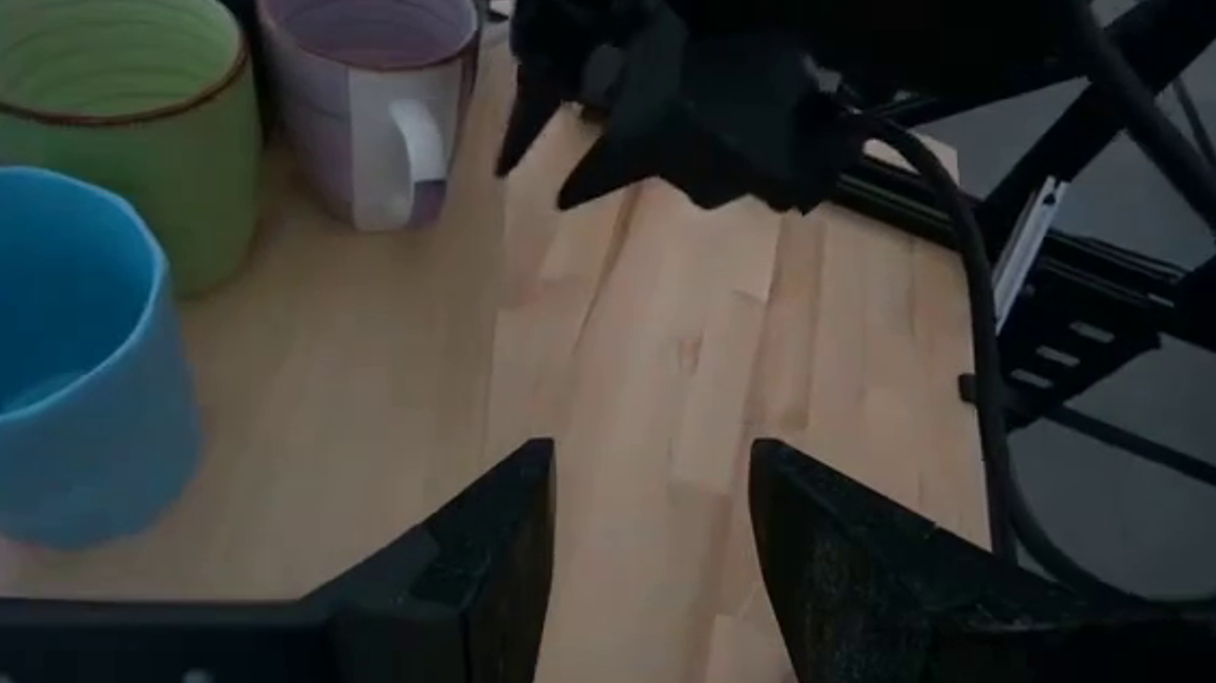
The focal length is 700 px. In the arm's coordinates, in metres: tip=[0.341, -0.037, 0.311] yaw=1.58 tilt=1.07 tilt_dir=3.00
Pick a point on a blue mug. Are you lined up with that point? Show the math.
Blue mug: pixel (26, 363)
Where the gripper would land if lowered vertically: below the image
Error right in the image: about -0.180 m
Error up in the image: about 0.096 m
Image right, in the arm's axes = (cos(yaw), sin(yaw)) = (cos(1.58), sin(1.58)) = (-0.009, 1.000)
Image up, in the arm's axes = (-sin(yaw), cos(yaw)) = (-1.000, -0.009)
Move = error right * image right + error up * image up = -0.180 * (-0.009, 1.000) + 0.096 * (-1.000, -0.009) = (-0.094, -0.181) m
Goal = tip + move = (0.341, -0.037) + (-0.094, -0.181) = (0.247, -0.218) m
Length of the move = sqrt((-0.094)^2 + (-0.181)^2) = 0.204 m
Lined up (within 0.02 m)? 0.204 >= 0.02, so no
